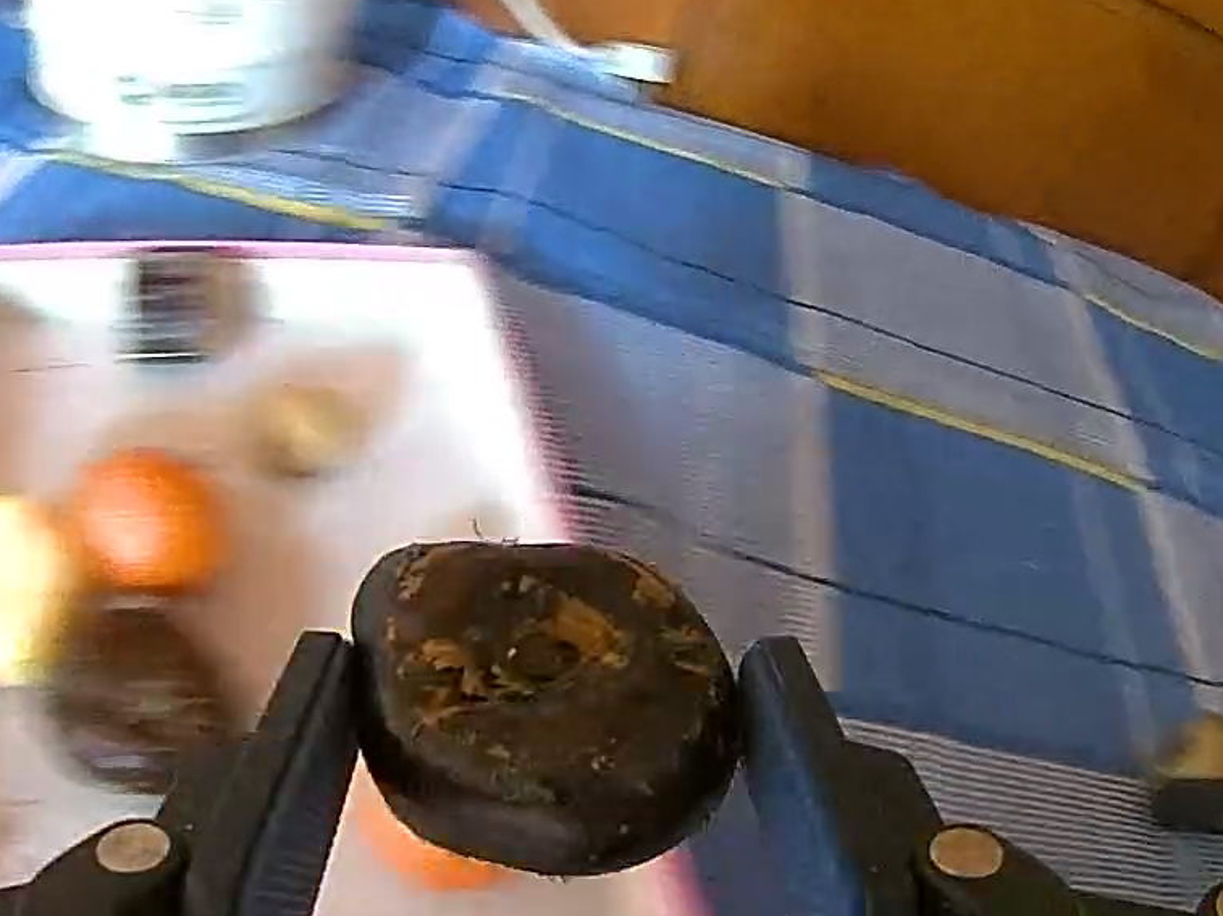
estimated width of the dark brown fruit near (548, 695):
1.7 inches
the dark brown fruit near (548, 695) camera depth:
4.1 inches
